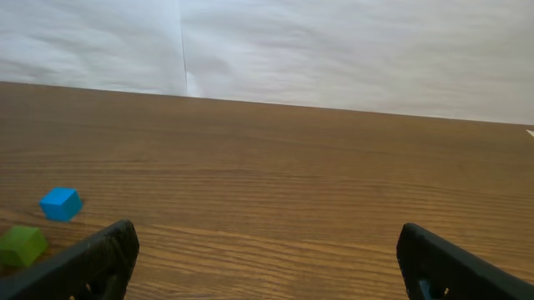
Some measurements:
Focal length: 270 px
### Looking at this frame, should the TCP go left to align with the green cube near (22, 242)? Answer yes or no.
Yes

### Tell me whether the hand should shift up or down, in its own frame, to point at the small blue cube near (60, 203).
Move down.

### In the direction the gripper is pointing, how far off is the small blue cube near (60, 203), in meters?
Approximately 0.164 m.

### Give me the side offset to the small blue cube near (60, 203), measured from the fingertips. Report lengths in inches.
Roughly 9.2 in left.

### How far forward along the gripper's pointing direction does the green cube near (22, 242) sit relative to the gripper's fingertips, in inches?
I'd say 4.2 in.

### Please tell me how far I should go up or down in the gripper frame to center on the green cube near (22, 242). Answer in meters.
Move 0.121 m down.

